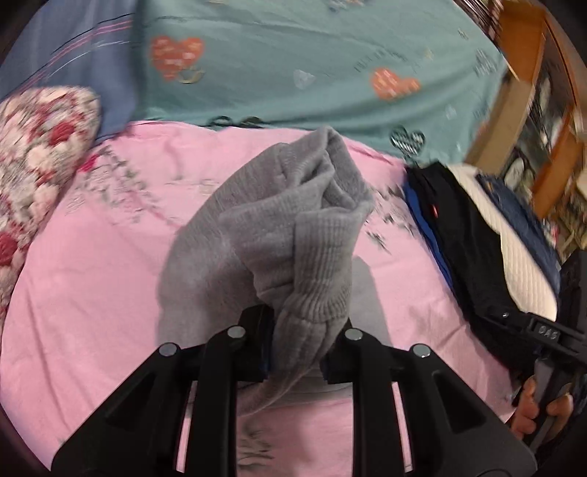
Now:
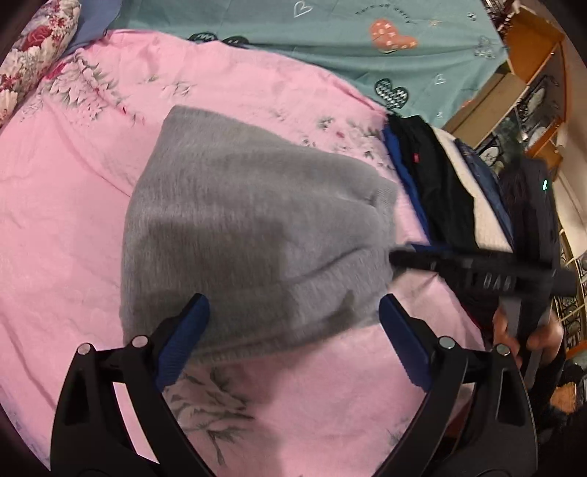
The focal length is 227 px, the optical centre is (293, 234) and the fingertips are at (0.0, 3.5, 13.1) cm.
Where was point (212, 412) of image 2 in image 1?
[243, 452]
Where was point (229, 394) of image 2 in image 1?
[257, 441]
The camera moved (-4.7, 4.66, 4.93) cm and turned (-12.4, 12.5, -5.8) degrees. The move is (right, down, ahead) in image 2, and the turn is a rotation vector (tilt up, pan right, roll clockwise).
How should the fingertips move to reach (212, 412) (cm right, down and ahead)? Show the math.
Same point in image 1: (243, 452)
Lens distortion: too large to triangulate
Depth by eye ≈ 13.0 cm
Right of the camera ≈ -6.5 cm
Down from the camera ≈ 14.3 cm
From the fingertips = (right, down, depth) − fingertips = (-6.5, 14.3, 13.0) − (0.0, 3.5, 13.1) = (-6.5, 10.8, -0.1) cm
Between the fingers? no
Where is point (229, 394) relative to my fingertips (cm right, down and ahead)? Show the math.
Same point in image 1: (257, 441)
Lens distortion: too large to triangulate
Depth by eye ≈ 14.7 cm
Right of the camera ≈ -5.3 cm
Down from the camera ≈ 13.2 cm
From the fingertips = (right, down, depth) − fingertips = (-5.3, 13.2, 14.7) − (0.0, 3.5, 13.1) = (-5.3, 9.7, 1.6) cm
Between the fingers? no
